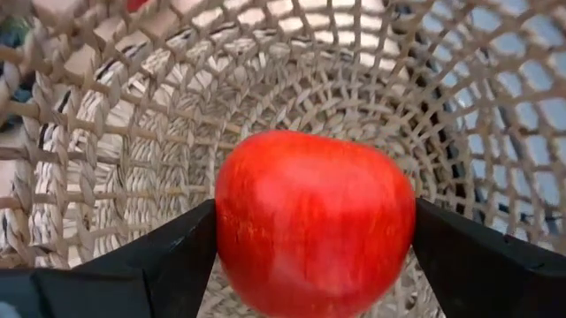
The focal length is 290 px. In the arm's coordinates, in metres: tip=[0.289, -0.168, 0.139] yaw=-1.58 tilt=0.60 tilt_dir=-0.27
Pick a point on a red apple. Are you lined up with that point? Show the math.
Red apple: at (315, 224)
Going straight down, the gripper lands at: (311, 209)
Gap right in the image ~ -0.007 m
Gap up in the image ~ -0.006 m
Image right, in the arm's axes = (cos(yaw), sin(yaw)) = (cos(-1.58), sin(-1.58)) = (-0.009, -1.000)
Image up, in the arm's axes = (-sin(yaw), cos(yaw)) = (1.000, -0.009)
Move = gap right * image right + gap up * image up = -0.007 * (-0.009, -1.000) + (-0.006) * (1.000, -0.009) = (-0.006, 0.007) m
Goal = tip + move = (0.289, -0.168) + (-0.006, 0.007) = (0.283, -0.161) m
Length of the move = sqrt((-0.006)**2 + 0.007**2) = 0.009 m
Lined up (within 0.02 m)? 0.009 < 0.02, so yes
